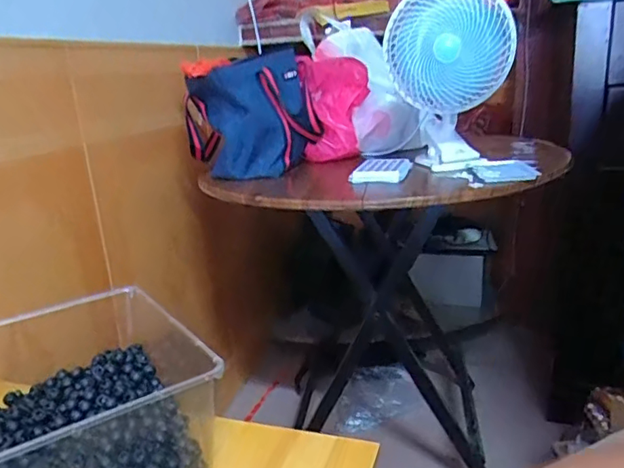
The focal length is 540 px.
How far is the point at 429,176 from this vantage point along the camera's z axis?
998 mm

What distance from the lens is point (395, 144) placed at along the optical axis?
1.19 metres

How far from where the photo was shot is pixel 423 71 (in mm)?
900

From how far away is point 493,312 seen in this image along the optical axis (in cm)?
194.2

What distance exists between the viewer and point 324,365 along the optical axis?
181.4 centimetres

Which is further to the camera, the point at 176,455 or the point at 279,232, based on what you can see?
the point at 279,232

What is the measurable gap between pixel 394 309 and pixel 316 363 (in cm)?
33.9

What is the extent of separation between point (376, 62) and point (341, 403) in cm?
90.9

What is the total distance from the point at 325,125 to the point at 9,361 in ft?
2.37

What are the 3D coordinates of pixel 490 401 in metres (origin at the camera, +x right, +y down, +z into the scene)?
(0.555, 0.523, 1.669)

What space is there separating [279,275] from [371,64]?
757 millimetres

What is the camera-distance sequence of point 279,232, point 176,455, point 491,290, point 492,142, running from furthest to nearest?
1. point 491,290
2. point 279,232
3. point 492,142
4. point 176,455

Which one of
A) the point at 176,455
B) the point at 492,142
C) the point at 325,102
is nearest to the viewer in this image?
the point at 176,455

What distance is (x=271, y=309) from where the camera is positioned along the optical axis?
68.00 inches

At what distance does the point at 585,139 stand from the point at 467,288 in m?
0.78

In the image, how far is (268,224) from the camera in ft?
5.13

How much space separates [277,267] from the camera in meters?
1.67

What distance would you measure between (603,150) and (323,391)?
0.97 meters

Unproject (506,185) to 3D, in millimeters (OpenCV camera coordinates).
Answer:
(322, -80, 889)

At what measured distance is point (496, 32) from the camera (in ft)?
2.87

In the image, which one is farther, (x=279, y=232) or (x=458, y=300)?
(x=458, y=300)

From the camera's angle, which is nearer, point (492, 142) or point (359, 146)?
point (359, 146)

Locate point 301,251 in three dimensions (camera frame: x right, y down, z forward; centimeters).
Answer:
(-3.3, 5.4, 165.9)
